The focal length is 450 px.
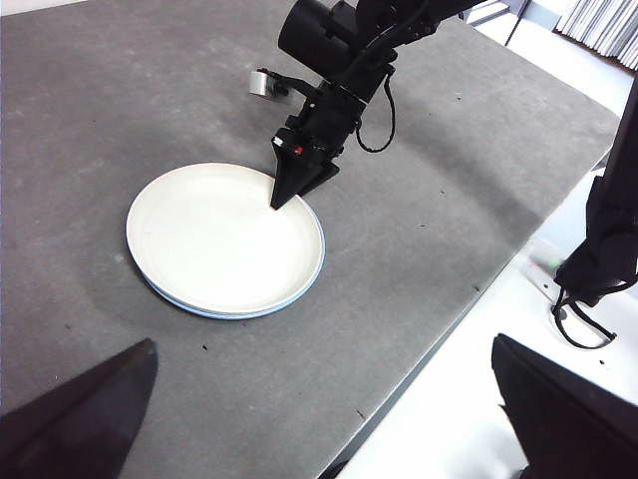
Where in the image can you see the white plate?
[220, 235]

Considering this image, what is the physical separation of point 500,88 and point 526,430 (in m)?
0.89

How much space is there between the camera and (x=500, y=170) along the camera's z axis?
708 mm

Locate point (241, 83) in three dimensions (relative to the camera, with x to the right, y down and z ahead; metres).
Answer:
(-0.132, -0.244, 0.708)

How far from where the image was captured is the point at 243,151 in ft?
2.01

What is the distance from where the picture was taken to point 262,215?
20.98 inches

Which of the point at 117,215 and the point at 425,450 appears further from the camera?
the point at 117,215

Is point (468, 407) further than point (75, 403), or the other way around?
point (468, 407)

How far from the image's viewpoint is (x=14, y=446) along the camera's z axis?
0.07 m

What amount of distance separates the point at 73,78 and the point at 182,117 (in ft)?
0.53

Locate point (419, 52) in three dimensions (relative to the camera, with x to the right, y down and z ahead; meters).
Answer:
(0.182, -0.369, 0.894)

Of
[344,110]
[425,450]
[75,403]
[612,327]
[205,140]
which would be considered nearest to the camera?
[75,403]

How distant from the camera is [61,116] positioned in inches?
22.92

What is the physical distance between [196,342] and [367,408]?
17.2 cm

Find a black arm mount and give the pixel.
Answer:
(608, 230)

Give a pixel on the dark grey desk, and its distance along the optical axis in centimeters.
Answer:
[121, 90], 63.8 centimeters

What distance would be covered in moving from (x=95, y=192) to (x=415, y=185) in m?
0.41

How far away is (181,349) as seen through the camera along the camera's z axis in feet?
1.39

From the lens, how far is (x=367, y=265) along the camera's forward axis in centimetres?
53.3

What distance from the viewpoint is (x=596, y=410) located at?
8.2cm
